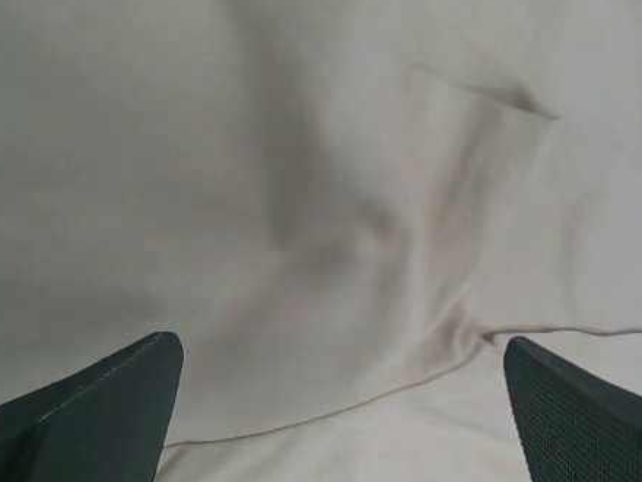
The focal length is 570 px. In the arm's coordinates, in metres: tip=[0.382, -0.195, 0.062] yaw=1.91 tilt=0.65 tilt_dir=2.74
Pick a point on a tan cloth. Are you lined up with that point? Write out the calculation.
Tan cloth: at (261, 142)
Going straight down, the gripper lands at: (278, 288)
Error right in the picture ≈ -0.004 m
Error up in the picture ≈ 0.047 m
Picture right, in the arm's axes = (cos(yaw), sin(yaw)) = (cos(1.91), sin(1.91)) = (-0.333, 0.943)
Picture up, in the arm's axes = (-sin(yaw), cos(yaw)) = (-0.943, -0.333)
Move = error right · picture right + error up · picture up = -0.004 · (-0.333, 0.943) + 0.047 · (-0.943, -0.333) = (-0.043, -0.019) m
Target = tip + move = (0.382, -0.195) + (-0.043, -0.019) = (0.339, -0.214) m
Distance to move = √((-0.043)² + (-0.019)²) = 0.047 m
Lined up (within 0.02 m)? 0.047 ≥ 0.02, so no
